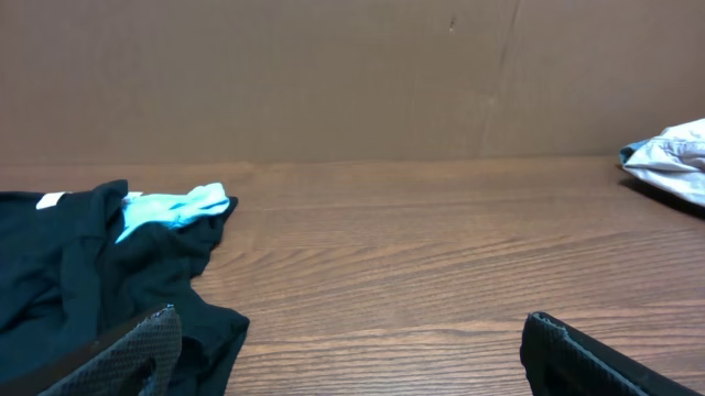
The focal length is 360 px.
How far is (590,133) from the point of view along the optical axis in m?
0.695

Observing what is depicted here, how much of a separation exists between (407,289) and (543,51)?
0.482 meters

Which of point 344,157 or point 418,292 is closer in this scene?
point 418,292

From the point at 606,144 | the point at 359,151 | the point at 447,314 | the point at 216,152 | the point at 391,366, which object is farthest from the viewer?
the point at 606,144

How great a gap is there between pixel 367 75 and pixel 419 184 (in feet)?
0.620

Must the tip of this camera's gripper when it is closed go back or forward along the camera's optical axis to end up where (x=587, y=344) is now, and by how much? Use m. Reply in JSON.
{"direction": "back", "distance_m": 0.023}

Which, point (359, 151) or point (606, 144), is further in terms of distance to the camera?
point (606, 144)

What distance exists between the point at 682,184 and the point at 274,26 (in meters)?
0.638

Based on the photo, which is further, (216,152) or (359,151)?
(359,151)

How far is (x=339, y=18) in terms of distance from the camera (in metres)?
0.509

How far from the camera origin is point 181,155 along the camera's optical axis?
580 mm

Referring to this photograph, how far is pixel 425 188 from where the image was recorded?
0.554 m

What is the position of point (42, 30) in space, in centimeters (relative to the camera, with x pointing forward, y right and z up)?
(46.1, -40.5, 22.0)

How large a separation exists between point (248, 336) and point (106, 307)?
0.357 feet

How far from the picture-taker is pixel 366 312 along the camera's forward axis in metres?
0.327

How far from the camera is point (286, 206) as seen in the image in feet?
1.596

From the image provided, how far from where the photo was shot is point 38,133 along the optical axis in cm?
52.7

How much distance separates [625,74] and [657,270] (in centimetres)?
41.1

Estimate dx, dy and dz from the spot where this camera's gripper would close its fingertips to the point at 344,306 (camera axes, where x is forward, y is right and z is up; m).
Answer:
(0.239, -0.008, -0.066)

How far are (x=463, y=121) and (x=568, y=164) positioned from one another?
0.227 metres

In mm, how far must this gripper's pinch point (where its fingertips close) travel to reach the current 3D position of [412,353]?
223

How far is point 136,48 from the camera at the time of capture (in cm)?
48.8

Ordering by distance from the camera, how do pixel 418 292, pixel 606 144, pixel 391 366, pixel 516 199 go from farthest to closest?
pixel 606 144 > pixel 516 199 > pixel 418 292 > pixel 391 366

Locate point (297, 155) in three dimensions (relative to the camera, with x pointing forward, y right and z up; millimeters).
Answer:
(614, -96, 75)

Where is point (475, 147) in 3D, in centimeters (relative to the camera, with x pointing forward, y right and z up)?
(66.4, 22.5, 9.5)

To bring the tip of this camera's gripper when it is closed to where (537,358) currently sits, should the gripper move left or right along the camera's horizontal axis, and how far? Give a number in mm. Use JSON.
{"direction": "right", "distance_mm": 46}

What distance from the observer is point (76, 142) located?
0.542m
